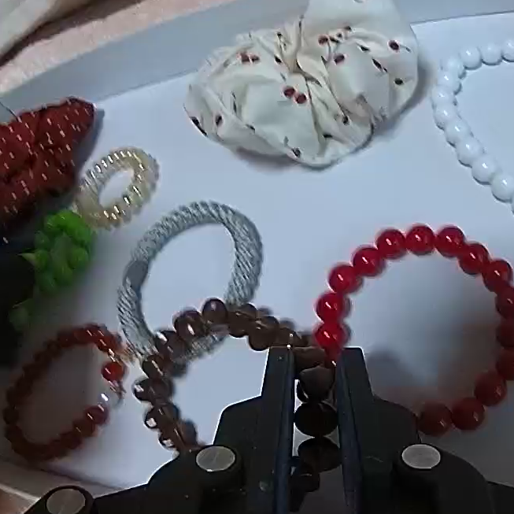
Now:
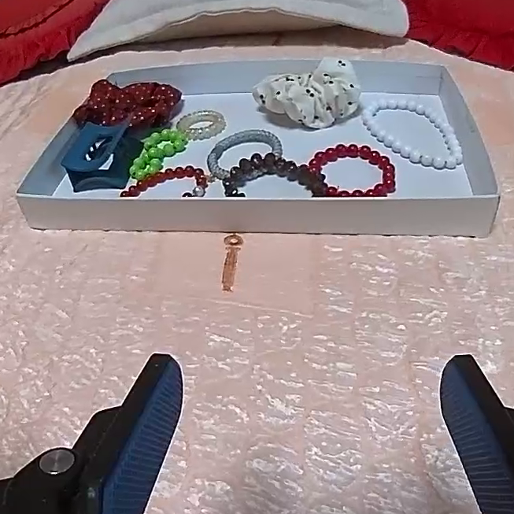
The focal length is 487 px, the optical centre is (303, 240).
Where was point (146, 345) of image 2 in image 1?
out of view
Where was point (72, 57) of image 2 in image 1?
out of view
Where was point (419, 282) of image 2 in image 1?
out of view
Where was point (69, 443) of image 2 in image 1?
out of view
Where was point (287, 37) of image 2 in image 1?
out of view
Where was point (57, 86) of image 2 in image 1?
out of view
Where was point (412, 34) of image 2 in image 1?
out of view
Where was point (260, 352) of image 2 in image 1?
out of view
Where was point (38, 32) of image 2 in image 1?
out of view
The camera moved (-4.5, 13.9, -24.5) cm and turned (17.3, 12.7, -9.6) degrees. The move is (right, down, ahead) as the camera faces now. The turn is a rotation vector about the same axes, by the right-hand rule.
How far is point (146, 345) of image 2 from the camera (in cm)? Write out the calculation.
Match in image 1: out of view, so can't triangulate
Depth by eye ~ 25.2 cm
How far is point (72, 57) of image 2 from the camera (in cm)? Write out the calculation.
Match in image 1: out of view, so can't triangulate
Depth by eye ~ 54.7 cm
